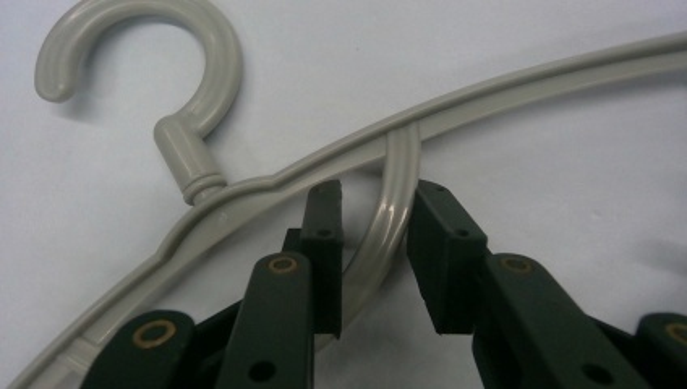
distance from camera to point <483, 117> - 10.8 centimeters.
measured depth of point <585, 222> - 10.8 centimeters.
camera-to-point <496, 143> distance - 11.2 centimeters.
